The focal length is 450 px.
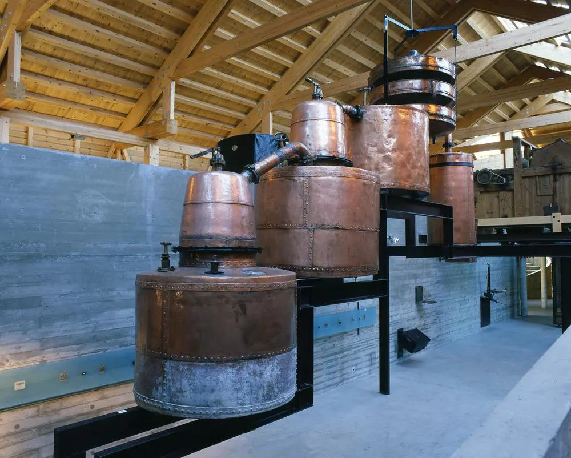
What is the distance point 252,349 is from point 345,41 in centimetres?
929

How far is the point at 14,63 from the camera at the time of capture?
248 inches

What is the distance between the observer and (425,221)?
8.89 meters

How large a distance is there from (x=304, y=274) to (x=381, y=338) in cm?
306

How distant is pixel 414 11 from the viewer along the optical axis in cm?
1062

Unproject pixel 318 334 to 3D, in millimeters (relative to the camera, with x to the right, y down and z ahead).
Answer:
(473, 1500, 6348)

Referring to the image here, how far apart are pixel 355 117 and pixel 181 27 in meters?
4.95

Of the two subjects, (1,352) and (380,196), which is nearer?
(1,352)

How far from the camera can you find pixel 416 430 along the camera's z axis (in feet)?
17.4

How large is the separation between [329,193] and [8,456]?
3.32 m

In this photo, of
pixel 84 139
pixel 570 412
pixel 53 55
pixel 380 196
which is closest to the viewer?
pixel 570 412

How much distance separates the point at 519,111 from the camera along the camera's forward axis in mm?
16703

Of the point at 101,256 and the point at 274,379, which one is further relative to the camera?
the point at 101,256

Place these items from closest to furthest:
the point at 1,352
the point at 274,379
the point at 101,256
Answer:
the point at 274,379 < the point at 1,352 < the point at 101,256

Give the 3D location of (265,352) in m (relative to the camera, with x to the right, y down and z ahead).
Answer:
(-0.12, 0.77, 2.82)

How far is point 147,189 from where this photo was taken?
459cm

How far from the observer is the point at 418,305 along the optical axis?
28.9 ft

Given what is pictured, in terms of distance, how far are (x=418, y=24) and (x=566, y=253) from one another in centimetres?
715

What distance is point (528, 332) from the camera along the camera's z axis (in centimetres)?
1157

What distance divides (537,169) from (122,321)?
8065mm

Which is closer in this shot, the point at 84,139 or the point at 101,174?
the point at 101,174

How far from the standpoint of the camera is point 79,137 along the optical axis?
9328 mm

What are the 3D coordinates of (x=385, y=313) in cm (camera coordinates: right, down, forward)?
(139, 119, 627)
